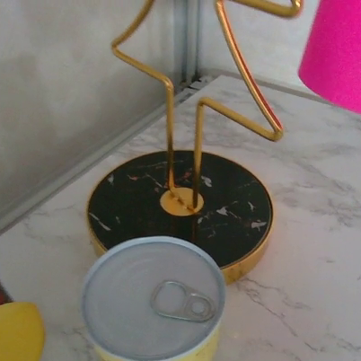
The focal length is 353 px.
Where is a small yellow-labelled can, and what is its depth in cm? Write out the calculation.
Location: (153, 319)
Opposite edges: (85, 321), (221, 321)
Span in the image = 221 - 85 = 136 px
True span ≈ 6.6 cm
Distance from the camera = focal length * true span / span in the image = 353 * 6.6 / 136 = 17.1 cm
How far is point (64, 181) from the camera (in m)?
0.361
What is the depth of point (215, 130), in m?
0.415
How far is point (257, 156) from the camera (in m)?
0.382
